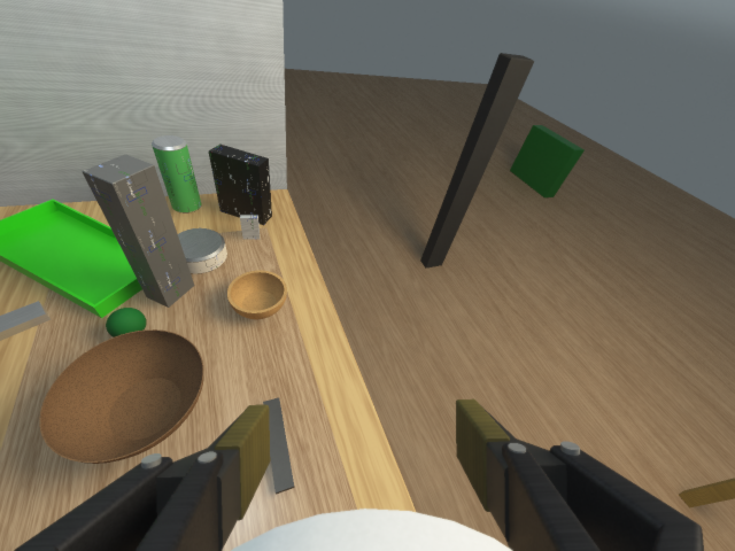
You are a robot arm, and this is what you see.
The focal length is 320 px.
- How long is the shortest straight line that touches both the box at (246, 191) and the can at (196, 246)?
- 87 millimetres
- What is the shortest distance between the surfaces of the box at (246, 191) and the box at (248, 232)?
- 36 millimetres
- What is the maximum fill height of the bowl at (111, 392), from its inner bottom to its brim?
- 54 millimetres
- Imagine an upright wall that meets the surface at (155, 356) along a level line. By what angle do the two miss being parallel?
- 37 degrees
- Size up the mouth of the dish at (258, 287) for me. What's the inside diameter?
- 77 millimetres
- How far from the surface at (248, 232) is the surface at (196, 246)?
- 97 millimetres
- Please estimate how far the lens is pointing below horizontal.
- 45 degrees
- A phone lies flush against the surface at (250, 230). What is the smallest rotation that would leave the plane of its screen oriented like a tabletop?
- 90 degrees
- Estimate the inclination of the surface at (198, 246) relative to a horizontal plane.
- 0 degrees
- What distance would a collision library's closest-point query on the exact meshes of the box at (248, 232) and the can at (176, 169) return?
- 120 millimetres
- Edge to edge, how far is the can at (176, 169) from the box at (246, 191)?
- 38 millimetres
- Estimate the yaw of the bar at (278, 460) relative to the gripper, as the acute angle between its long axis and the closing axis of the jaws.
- 72 degrees
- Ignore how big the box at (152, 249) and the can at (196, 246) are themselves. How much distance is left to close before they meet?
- 12 millimetres
